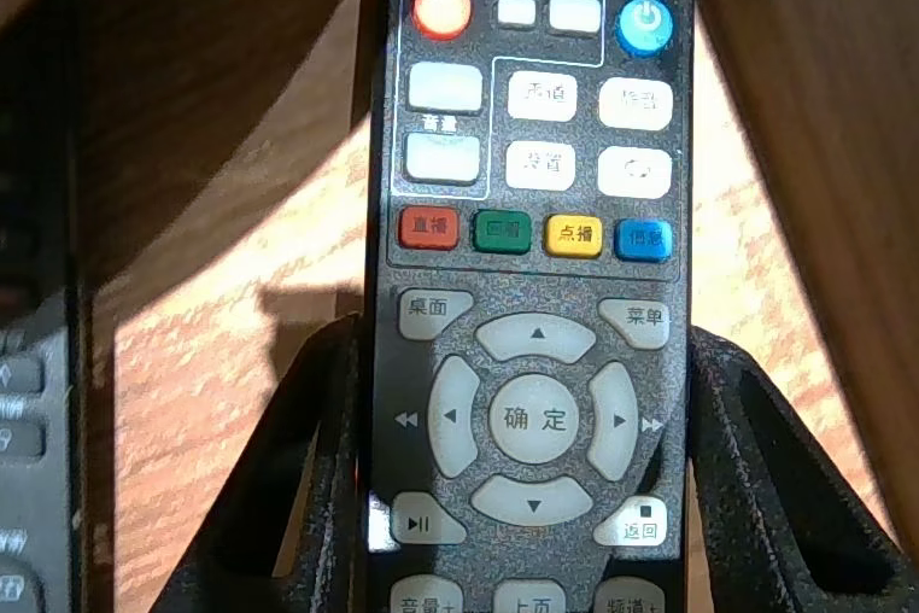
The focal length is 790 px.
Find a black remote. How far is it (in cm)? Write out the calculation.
Location: (527, 273)
Edges: (367, 360), (686, 365)
Apparent size = √((686 − 367)² + (365 − 360)²) = 319 px
Real size ≈ 3.6 cm
Distance = focal length × real size ÷ apparent size = 790 × 3.6 ÷ 319 = 8.9 cm
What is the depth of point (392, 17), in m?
0.088
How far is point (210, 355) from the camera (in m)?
0.142
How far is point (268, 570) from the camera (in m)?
0.072
